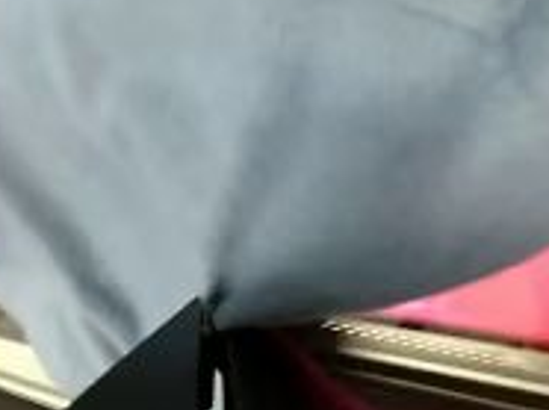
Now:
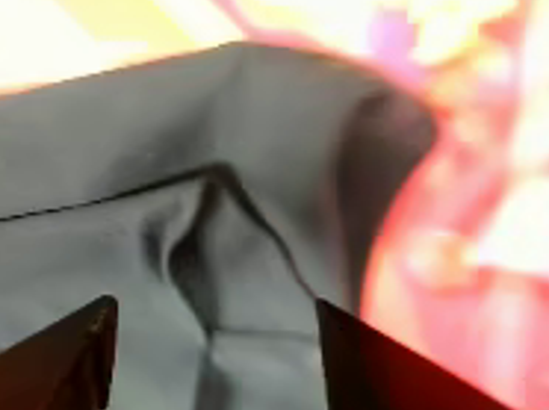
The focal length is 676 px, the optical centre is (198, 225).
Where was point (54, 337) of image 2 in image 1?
on the gripper
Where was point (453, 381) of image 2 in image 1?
on the gripper
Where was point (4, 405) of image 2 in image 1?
on the gripper
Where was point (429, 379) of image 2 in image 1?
on the gripper
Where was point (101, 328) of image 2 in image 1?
on the gripper
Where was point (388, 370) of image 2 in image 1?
on the gripper
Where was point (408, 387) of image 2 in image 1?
on the gripper
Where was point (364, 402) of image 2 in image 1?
on the gripper
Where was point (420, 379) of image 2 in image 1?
on the gripper
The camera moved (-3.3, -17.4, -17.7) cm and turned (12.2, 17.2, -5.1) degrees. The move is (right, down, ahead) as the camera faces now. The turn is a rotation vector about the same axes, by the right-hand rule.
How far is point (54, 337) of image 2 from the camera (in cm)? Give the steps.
Match in image 1: it moves with the camera, so can't triangulate
Depth by eye: about 13.4 cm
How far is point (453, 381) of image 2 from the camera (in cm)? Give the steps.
Match in image 1: it moves with the camera, so can't triangulate
Depth by eye: about 11.9 cm
